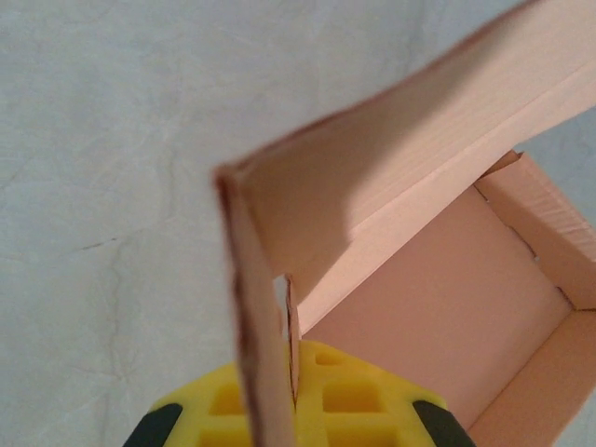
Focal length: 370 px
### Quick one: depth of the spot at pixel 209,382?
7.0 cm

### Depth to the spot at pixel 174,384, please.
18.2 cm

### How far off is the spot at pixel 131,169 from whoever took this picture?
20.6 cm

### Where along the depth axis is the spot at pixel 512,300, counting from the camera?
21.1 cm

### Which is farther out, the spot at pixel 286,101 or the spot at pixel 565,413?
the spot at pixel 286,101

